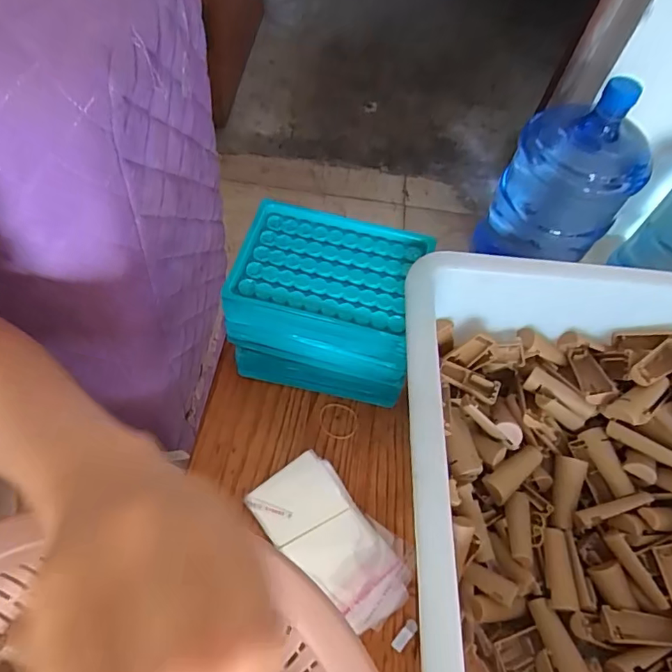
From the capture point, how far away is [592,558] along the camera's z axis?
348 mm

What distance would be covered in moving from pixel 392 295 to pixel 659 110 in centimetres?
93.0

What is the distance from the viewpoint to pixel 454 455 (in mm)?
350

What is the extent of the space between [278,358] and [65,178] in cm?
18.5

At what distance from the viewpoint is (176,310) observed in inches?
17.14

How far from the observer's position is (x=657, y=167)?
108.1 cm

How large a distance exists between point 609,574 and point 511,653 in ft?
0.269

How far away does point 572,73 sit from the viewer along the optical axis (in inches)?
39.08

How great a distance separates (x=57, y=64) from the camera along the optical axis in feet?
0.816

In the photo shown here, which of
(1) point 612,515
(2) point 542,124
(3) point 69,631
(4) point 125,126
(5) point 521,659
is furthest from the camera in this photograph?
(2) point 542,124

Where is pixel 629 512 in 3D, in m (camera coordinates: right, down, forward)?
(0.191, 0.115, 0.346)

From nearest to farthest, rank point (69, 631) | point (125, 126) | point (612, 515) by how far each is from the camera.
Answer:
point (69, 631), point (125, 126), point (612, 515)

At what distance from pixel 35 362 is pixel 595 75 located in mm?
1069

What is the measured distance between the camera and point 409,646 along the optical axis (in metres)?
0.336

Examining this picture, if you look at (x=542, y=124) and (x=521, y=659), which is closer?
(x=521, y=659)

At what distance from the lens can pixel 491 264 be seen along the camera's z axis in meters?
0.355

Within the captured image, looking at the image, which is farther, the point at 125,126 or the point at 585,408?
the point at 585,408

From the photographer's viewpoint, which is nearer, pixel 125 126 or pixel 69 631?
pixel 69 631

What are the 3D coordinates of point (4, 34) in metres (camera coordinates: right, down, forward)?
(-0.165, -0.150, 0.251)

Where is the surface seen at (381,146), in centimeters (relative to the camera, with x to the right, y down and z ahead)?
(11.7, -50.0, 138.5)

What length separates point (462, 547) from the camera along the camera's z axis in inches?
12.18

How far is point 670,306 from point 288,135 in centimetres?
121.0

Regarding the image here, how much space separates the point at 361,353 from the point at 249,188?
102.9 cm
